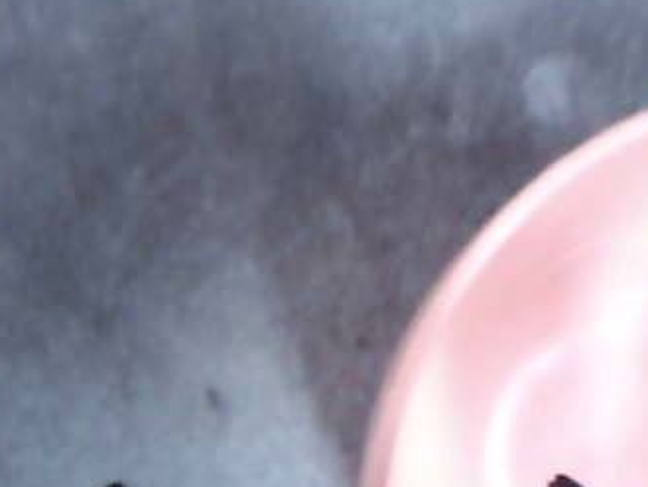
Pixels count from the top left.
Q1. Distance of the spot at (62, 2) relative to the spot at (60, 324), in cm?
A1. 5.5 centimetres

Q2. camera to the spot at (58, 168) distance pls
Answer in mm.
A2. 156 millimetres

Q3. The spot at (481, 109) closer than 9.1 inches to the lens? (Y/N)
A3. Y

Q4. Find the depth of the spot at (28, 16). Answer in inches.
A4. 6.2 inches

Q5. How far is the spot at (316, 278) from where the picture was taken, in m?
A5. 0.161 metres

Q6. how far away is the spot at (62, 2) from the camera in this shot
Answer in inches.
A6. 6.2 inches

